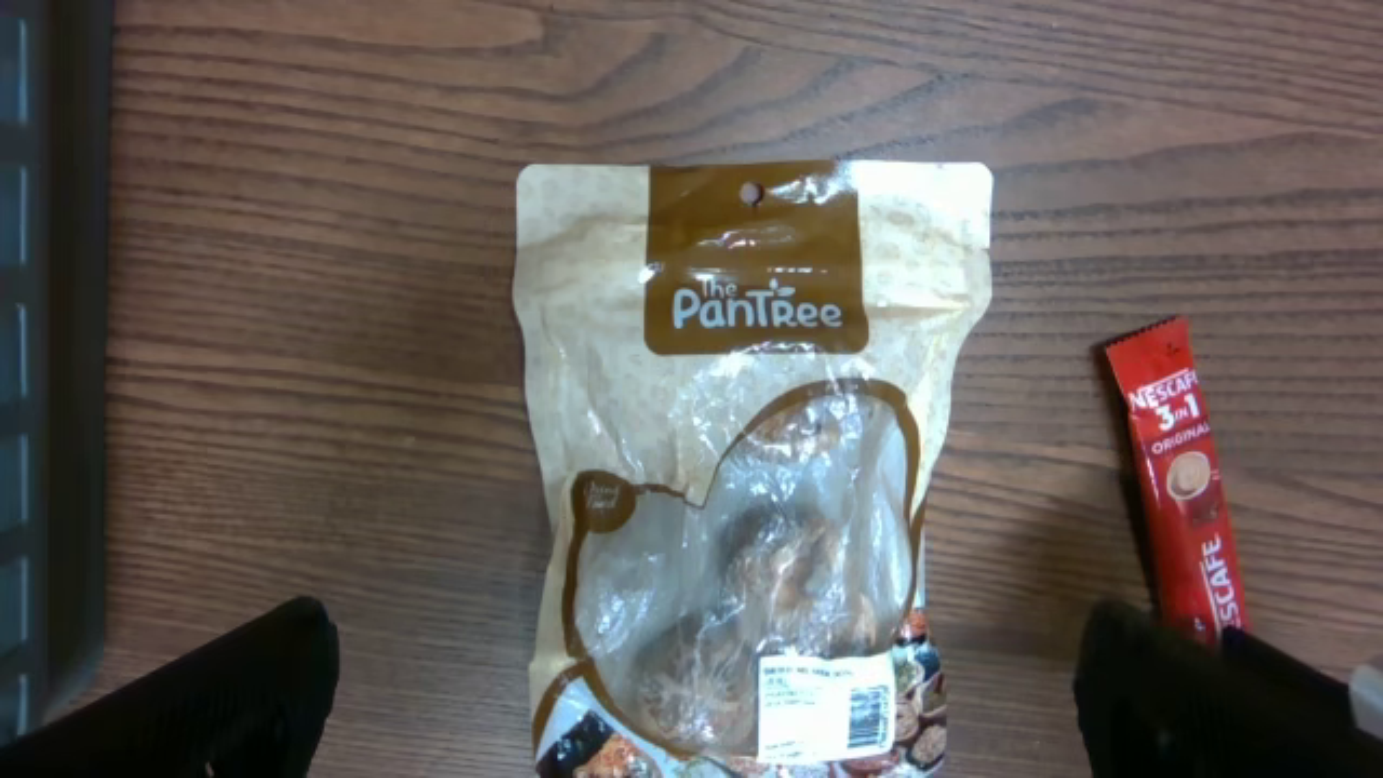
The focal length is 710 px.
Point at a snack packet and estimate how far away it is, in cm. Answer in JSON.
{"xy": [1150, 355], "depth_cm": 24.4}
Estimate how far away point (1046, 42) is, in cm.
23.1
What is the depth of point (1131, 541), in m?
0.260
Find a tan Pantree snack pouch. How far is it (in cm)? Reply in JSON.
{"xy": [750, 299], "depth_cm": 22.0}
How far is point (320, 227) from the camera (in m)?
0.232
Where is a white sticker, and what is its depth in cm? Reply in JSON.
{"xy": [824, 694], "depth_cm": 23.5}
